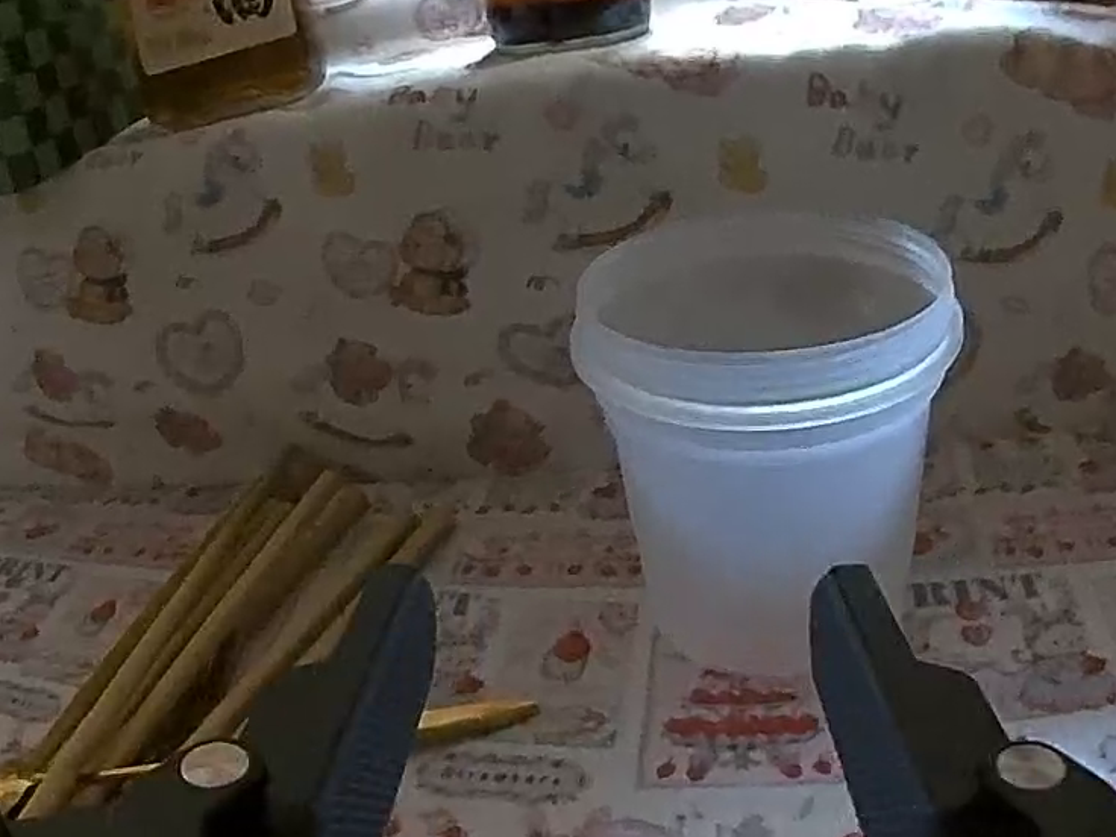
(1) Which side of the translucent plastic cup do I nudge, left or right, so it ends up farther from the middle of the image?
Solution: Left
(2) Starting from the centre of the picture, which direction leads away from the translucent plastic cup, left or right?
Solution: Left
